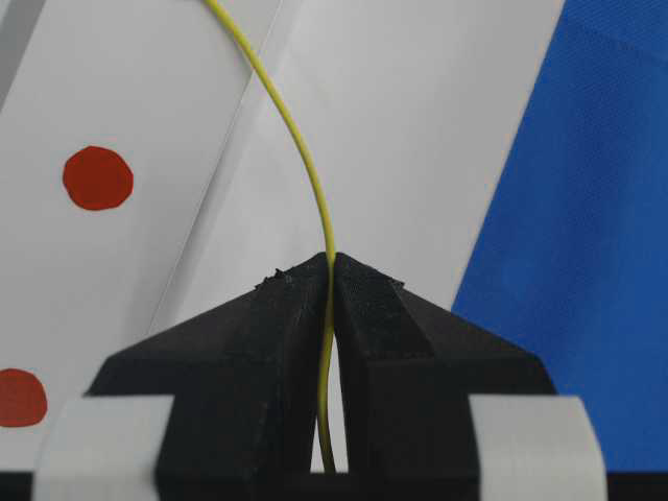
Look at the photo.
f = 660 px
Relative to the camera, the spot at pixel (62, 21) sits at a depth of 164 mm.
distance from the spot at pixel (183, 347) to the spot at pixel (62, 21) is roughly 114 mm
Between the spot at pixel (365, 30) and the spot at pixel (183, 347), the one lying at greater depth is the spot at pixel (365, 30).
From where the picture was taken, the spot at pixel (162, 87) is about 170 mm away.
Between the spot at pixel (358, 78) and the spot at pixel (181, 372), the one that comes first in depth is the spot at pixel (181, 372).
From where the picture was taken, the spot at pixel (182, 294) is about 184 mm away.
